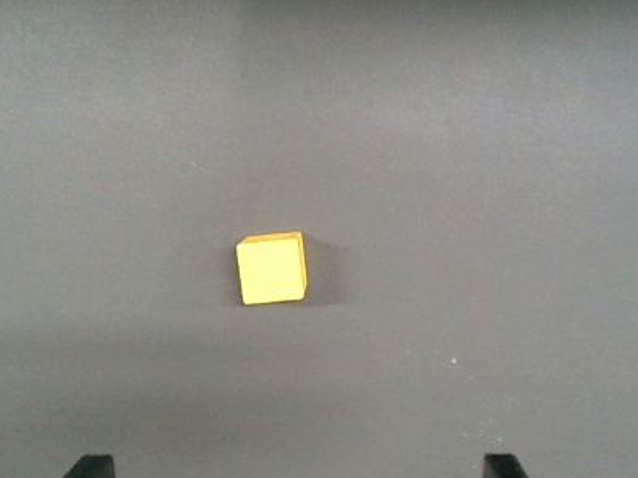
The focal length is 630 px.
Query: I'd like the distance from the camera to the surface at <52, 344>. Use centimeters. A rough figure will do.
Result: 58 centimeters.
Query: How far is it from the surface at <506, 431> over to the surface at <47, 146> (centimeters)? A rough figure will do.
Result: 49 centimeters.
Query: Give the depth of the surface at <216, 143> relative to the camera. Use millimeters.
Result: 549 millimeters.
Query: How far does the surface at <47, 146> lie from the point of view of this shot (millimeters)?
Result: 555 millimeters.
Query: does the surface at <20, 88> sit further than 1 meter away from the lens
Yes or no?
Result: No.
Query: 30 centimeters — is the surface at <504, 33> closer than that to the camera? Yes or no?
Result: No.
